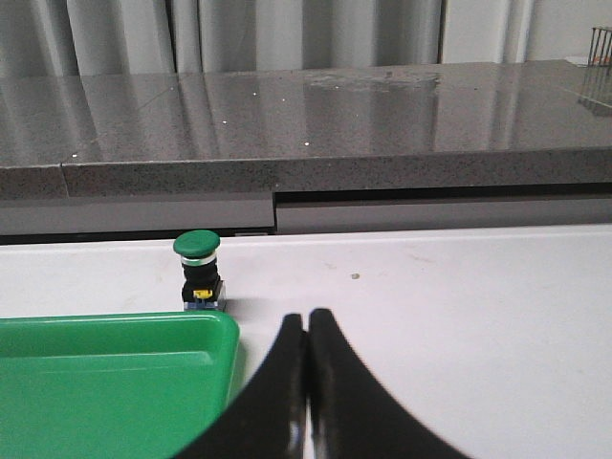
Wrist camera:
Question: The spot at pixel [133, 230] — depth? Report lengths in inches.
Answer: About 22.4 in.

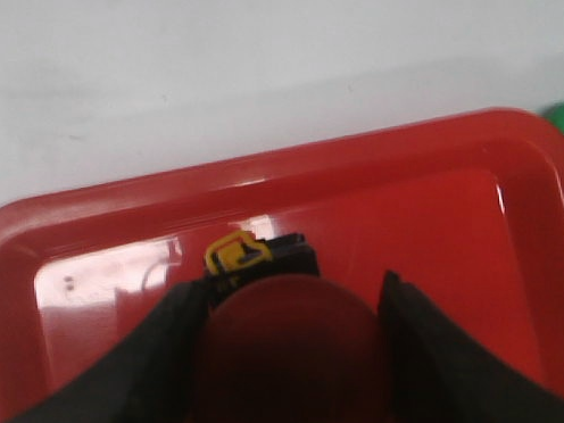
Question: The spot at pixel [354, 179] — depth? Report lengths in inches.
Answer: About 9.6 in.

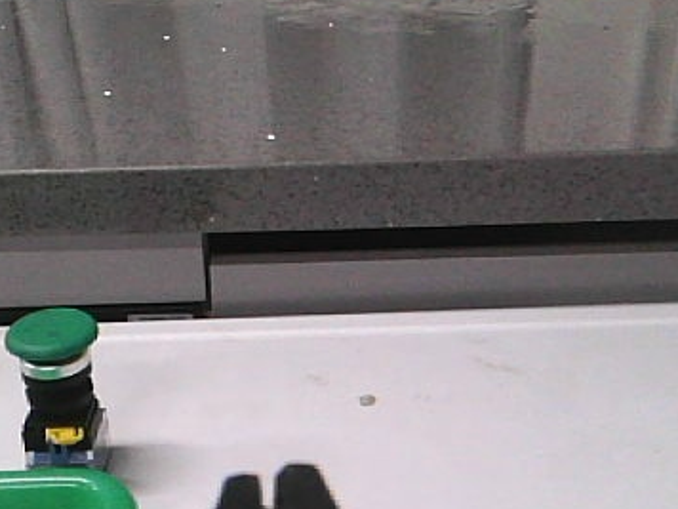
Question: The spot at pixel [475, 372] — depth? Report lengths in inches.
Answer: About 19.9 in.

